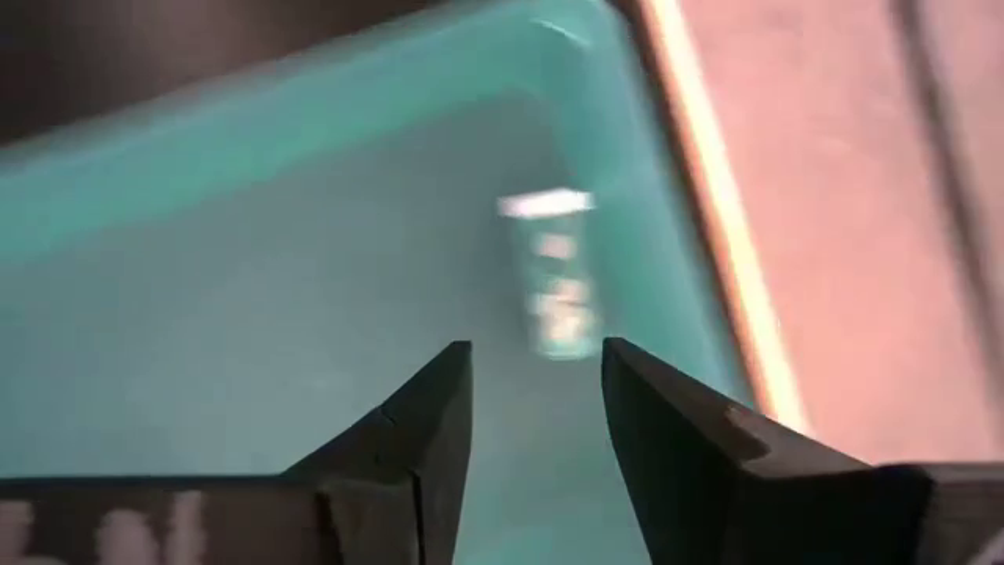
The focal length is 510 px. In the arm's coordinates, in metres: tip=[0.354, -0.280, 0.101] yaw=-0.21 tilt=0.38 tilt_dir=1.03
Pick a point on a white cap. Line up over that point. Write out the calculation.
White cap: at (546, 203)
Going straight down, the gripper lands at: (495, 324)
Error right in the picture ≈ 0.020 m
Error up in the picture ≈ 0.049 m
Picture right, in the arm's axes = (cos(yaw), sin(yaw)) = (cos(-0.21), sin(-0.21)) = (0.978, -0.208)
Picture up, in the arm's axes = (-sin(yaw), cos(yaw)) = (0.208, 0.978)
Move = error right × picture right + error up × picture up = 0.020 × (0.978, -0.208) + 0.049 × (0.208, 0.978) = (0.030, 0.044) m
New position = tip + move = (0.354, -0.280) + (0.030, 0.044) = (0.384, -0.236) m
Distance to move = √(0.030² + 0.044²) = 0.053 m
Already lined up (within 0.02 m)? 0.053 ≥ 0.02, so no
